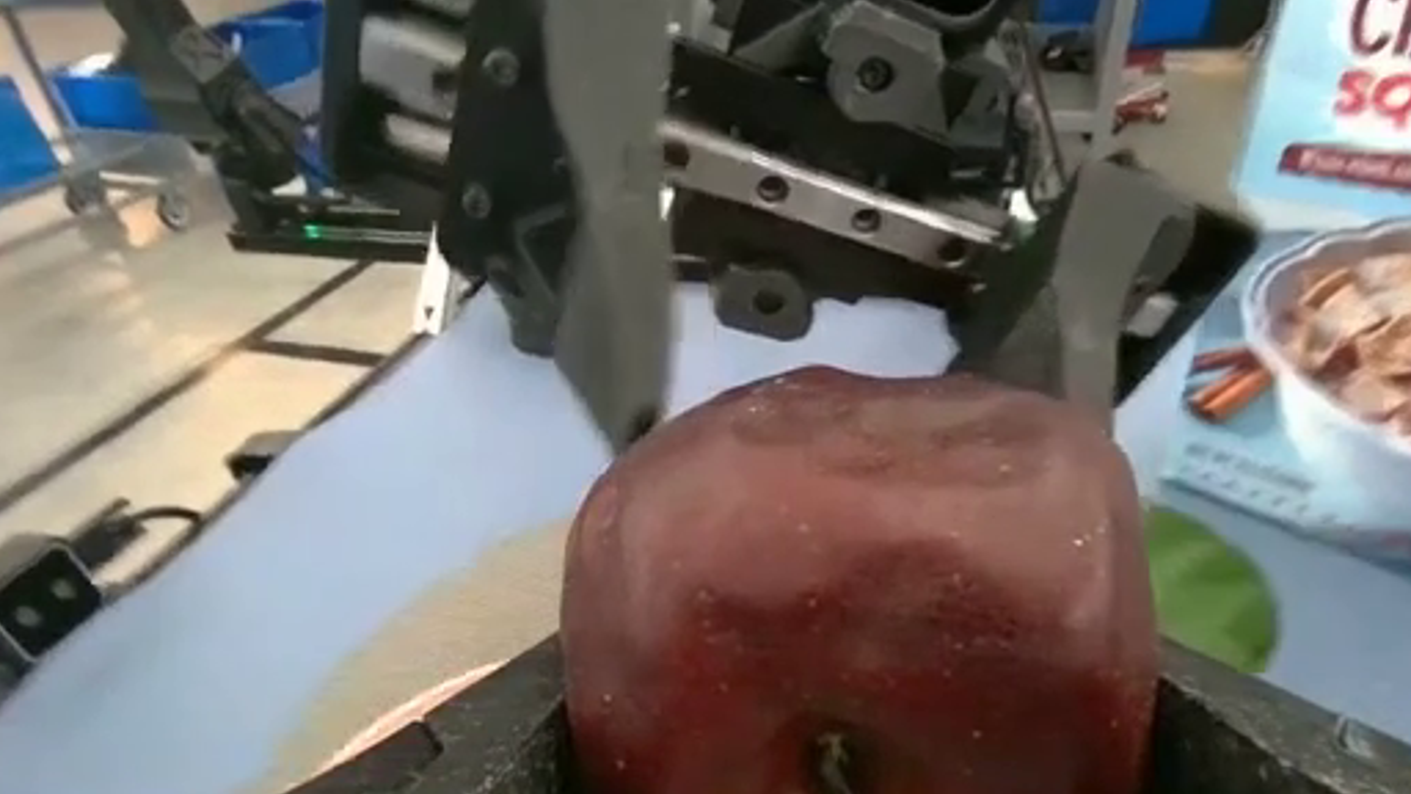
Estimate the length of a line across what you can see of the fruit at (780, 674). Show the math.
Physical size ≈ 5.0 cm
Opposite edges: (569, 674), (1156, 674)
Apparent size = 1156 - 569 = 587 px
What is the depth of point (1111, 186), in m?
0.170
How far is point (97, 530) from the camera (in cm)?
43.0
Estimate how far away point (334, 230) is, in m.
0.788
